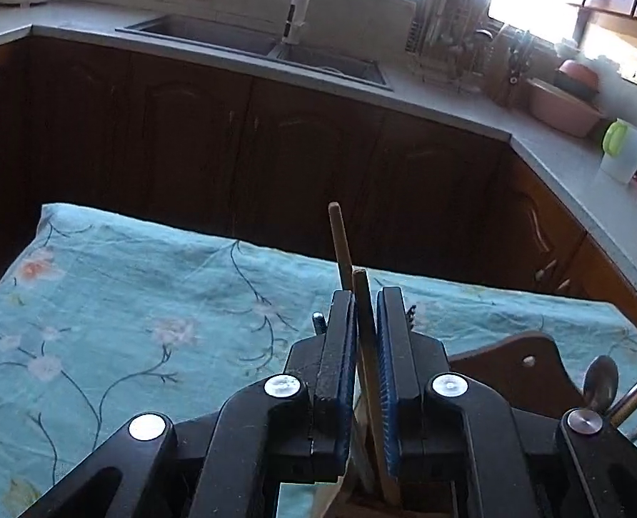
Q: Let me know the depth of the spoon seen at (602,375). Answer in mm.
A: Roughly 204 millimetres.
Q: hey which is further back, the point at (444,226) or the grey L-shaped counter seen at (254,64)
A: The point at (444,226).
Q: the depth at the point at (419,130), in mm?
A: Roughly 1099 millimetres.
Q: I want to know how far the brown wooden board seen at (533,364) is from the camera. Answer in mm.
A: Roughly 195 millimetres.
Q: The point at (1,194) or the teal floral tablecloth seen at (111,336), farther from camera?
A: The point at (1,194).
Q: At what distance from the camera does the point at (324,225) appear, in mm?
A: Roughly 1270 millimetres.
